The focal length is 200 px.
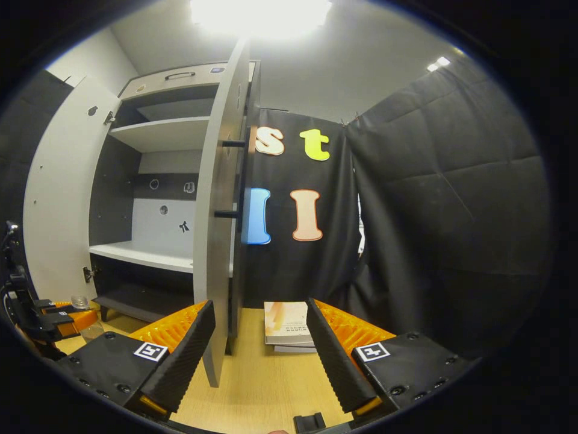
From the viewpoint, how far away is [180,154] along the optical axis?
728 mm

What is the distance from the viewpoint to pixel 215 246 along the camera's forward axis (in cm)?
24.2

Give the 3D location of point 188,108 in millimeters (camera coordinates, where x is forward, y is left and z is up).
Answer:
(616, 404, 533)

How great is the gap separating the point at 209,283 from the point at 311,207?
90.4 centimetres

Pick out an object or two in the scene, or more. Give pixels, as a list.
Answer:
- table [261,386]
- bottle [82,302]

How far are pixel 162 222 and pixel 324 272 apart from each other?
912 mm

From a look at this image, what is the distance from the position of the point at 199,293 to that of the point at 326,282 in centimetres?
99.6

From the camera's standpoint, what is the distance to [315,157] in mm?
1142

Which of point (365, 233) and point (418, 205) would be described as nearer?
point (418, 205)

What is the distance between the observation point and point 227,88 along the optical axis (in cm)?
20.0

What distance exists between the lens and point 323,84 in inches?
47.79

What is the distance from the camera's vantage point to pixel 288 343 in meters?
0.49

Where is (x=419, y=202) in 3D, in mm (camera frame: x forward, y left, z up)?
(688, -566, 71)

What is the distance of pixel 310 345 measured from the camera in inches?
19.55

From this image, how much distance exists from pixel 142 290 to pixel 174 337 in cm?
70.4

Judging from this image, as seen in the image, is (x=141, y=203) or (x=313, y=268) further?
(x=313, y=268)

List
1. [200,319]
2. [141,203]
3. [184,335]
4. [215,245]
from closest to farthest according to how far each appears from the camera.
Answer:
[184,335]
[200,319]
[215,245]
[141,203]

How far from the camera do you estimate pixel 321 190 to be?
111.3 cm
